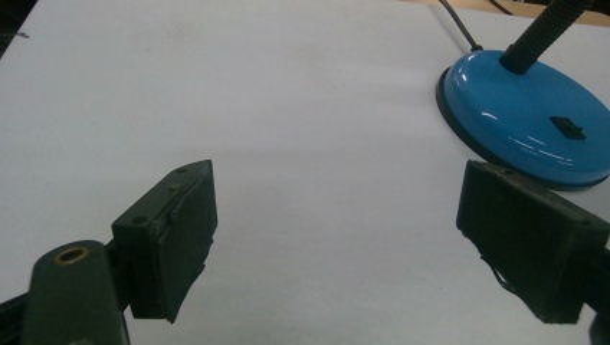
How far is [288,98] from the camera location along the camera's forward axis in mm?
220

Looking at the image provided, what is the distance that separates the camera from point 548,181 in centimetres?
21.2

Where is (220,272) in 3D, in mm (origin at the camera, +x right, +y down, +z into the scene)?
(-38, 45, 139)

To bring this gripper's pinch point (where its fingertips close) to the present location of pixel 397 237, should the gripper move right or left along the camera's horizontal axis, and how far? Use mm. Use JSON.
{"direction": "right", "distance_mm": 40}

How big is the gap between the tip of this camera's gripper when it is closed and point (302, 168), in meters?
0.074

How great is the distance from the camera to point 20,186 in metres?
0.145

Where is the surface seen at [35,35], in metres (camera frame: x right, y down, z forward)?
(-0.183, -0.093, 0.210)

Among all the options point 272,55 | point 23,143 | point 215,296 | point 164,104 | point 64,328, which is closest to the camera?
point 64,328

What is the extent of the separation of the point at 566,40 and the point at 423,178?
36.1 cm

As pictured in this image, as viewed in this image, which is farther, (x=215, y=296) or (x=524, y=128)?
(x=524, y=128)

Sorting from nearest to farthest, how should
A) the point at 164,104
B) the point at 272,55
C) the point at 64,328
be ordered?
the point at 64,328, the point at 164,104, the point at 272,55

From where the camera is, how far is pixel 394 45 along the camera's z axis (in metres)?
0.300

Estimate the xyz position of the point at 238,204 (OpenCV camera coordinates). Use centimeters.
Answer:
(-3.5, 1.7, 16.2)

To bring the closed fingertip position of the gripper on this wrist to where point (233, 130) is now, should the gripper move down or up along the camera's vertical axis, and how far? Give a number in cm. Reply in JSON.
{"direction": "up", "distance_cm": 2.8}

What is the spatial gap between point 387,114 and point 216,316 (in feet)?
0.576

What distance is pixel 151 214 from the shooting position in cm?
6.6

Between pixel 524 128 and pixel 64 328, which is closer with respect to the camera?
pixel 64 328

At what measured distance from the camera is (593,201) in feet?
0.712

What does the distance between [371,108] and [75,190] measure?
7.43 inches

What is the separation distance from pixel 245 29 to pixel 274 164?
0.147 m

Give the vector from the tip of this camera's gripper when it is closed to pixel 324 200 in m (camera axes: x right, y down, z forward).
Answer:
(0.001, 0.013, 0.062)

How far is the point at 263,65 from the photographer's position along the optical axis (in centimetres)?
23.9

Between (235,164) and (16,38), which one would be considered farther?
(16,38)

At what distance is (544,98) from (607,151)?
0.181ft

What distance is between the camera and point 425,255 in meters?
0.165

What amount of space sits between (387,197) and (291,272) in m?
0.074

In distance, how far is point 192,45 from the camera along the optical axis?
237 millimetres
